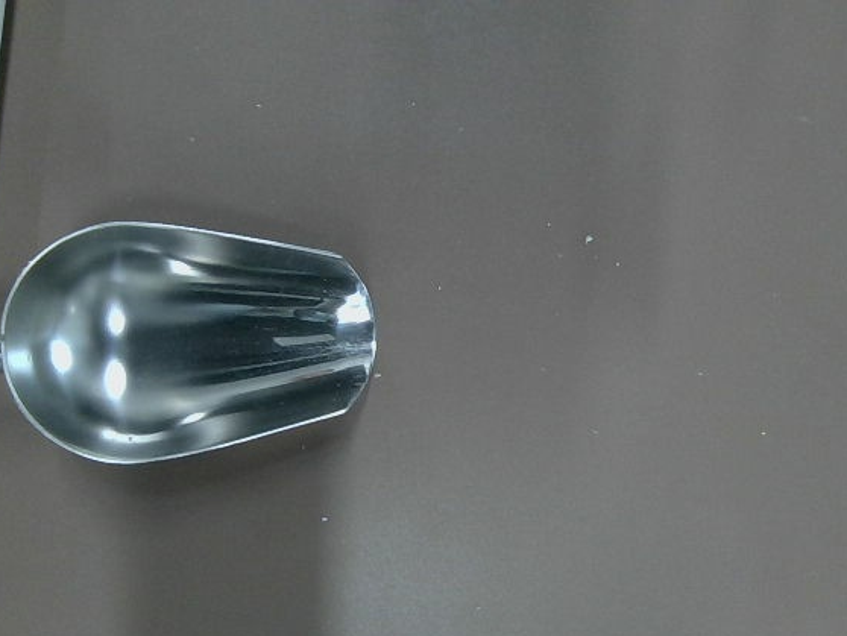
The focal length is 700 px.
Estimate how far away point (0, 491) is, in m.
0.331
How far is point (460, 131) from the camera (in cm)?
31.9
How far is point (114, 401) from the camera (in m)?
0.301
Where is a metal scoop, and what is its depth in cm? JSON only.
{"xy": [192, 343], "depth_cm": 30.7}
